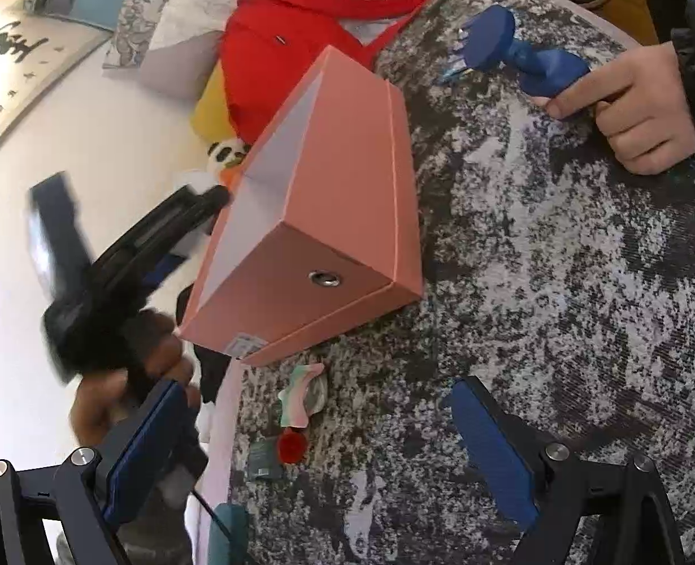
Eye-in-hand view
Question: How far are the point at (337,544) and the point at (143,55) from each other?
A. 574 mm
B. 1229 mm
C. 2631 mm
Answer: B

Question: Distance, the point at (366,548) to the point at (350,309)?
A. 581 mm
B. 199 mm
C. 340 mm
Answer: B

Question: The point at (327,470) and the point at (119,474): distance?
A. 559 mm
B. 278 mm
Answer: B

Question: For my depth test, please say which of the point at (337,544) and the point at (327,470) is the farther object.
A. the point at (327,470)
B. the point at (337,544)
Answer: A

